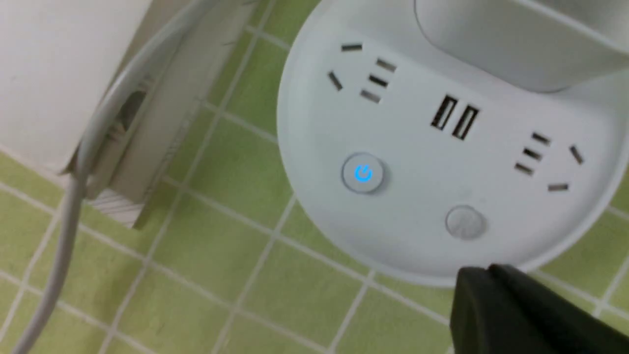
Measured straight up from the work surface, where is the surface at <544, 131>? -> 3.3 cm
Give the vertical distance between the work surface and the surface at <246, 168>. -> 0.0 cm
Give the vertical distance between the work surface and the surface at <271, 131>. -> 0.0 cm
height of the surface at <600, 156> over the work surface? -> 3.2 cm
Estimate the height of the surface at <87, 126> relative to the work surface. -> 3.8 cm
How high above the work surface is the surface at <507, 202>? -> 3.2 cm
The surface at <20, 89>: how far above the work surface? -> 3.7 cm
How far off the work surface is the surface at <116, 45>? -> 3.7 cm
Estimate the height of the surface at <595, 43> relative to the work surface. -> 8.8 cm
